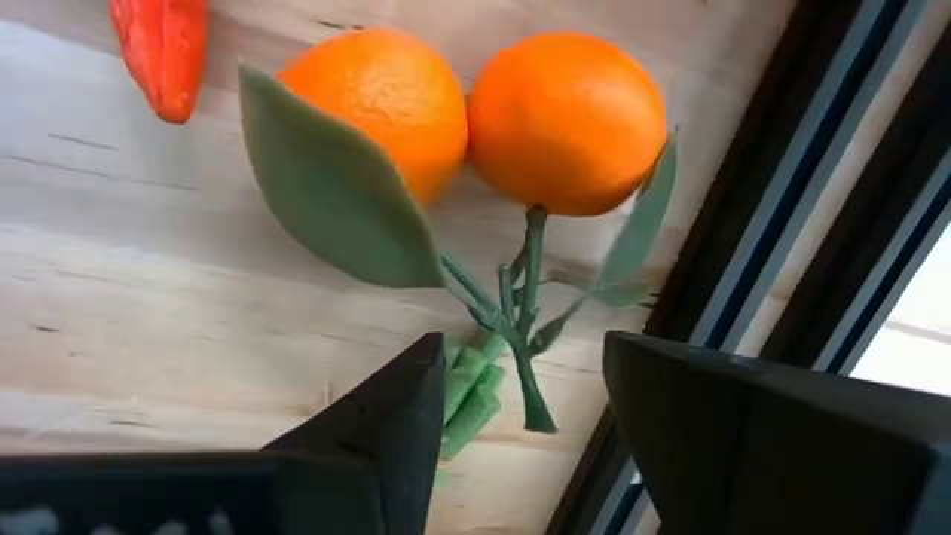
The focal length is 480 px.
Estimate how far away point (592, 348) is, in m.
0.153
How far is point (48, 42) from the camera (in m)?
0.095
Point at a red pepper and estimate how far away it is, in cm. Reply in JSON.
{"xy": [159, 24], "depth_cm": 9.2}
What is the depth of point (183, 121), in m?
0.099
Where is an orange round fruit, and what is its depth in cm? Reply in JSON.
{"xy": [566, 101], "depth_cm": 9.3}
